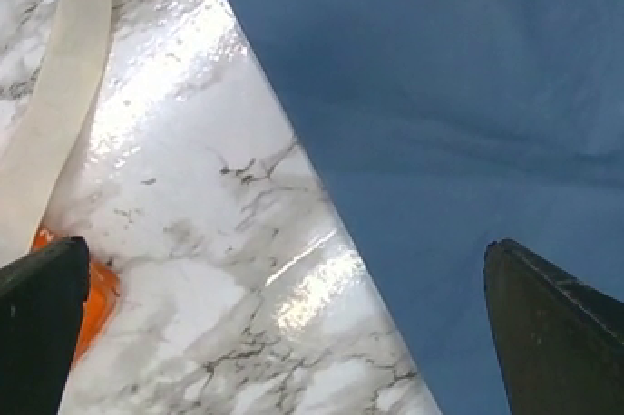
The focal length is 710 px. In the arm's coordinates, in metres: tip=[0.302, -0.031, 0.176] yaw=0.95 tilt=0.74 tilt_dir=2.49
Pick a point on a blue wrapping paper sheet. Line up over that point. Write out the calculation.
Blue wrapping paper sheet: at (496, 58)
Spot straight below the gripper: (287, 159)
Error right in the image ≈ 0.090 m
Error up in the image ≈ 0.043 m
Image right, in the arm's axes = (cos(yaw), sin(yaw)) = (cos(0.95), sin(0.95)) = (0.582, 0.813)
Image up, in the arm's axes = (-sin(yaw), cos(yaw)) = (-0.813, 0.582)
Move = error right × image right + error up × image up = 0.090 × (0.582, 0.813) + 0.043 × (-0.813, 0.582) = (0.017, 0.098) m
Target = tip + move = (0.302, -0.031) + (0.017, 0.098) = (0.319, 0.067) m
Distance to move = √(0.017² + 0.098²) = 0.099 m
Already lined up (within 0.02 m)? 0.099 ≥ 0.02, so no
